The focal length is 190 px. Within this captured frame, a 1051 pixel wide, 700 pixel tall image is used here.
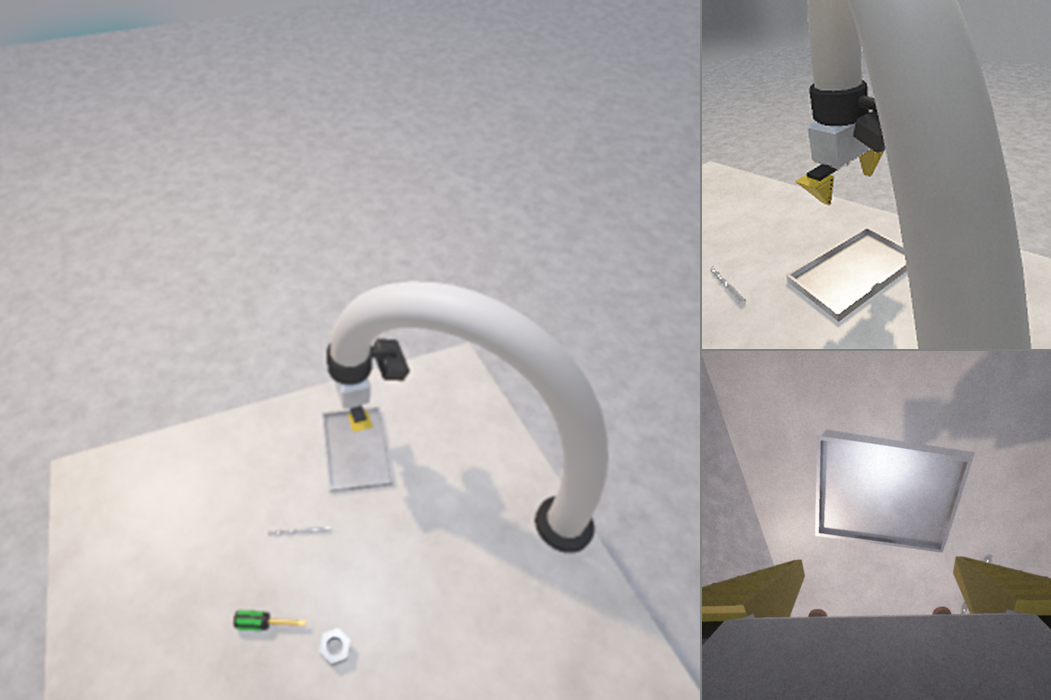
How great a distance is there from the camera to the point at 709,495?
890mm

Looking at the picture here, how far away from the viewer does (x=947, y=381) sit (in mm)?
175

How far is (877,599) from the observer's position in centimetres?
27.7

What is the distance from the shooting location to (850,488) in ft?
0.695

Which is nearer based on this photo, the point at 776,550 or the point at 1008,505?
the point at 1008,505

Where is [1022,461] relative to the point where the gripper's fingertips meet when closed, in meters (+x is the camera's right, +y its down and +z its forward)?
(0.156, -0.091, 0.099)

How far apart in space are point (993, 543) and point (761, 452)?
11.67 inches

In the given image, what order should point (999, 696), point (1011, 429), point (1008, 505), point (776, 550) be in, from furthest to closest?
point (776, 550) > point (1008, 505) > point (1011, 429) > point (999, 696)

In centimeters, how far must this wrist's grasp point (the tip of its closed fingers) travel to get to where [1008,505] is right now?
20.0

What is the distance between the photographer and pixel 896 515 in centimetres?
22.3

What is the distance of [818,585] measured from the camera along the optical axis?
0.883ft

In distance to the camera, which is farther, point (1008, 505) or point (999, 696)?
point (1008, 505)

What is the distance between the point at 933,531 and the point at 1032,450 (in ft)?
0.434

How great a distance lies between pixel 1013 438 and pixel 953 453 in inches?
2.40

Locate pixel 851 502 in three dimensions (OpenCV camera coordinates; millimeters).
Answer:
(-30, -27, 218)

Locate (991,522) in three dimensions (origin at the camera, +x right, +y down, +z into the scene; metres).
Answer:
(0.142, -0.003, 0.227)

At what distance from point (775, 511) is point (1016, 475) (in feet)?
0.927

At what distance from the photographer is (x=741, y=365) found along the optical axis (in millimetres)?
173

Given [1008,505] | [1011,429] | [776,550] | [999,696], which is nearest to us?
[999,696]

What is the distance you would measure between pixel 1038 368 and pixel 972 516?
14.7cm

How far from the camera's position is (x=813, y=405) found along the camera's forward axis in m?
0.185

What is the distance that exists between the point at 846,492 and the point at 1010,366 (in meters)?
0.195

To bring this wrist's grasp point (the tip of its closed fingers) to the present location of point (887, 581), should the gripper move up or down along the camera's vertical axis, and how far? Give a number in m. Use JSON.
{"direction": "down", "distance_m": 0.057}

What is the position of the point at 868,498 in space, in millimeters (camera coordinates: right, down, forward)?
(-9, -31, 216)

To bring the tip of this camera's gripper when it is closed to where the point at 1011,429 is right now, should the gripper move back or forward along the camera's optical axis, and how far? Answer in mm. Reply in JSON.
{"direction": "forward", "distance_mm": 87}

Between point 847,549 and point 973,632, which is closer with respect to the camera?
point 973,632

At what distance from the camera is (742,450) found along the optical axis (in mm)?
202
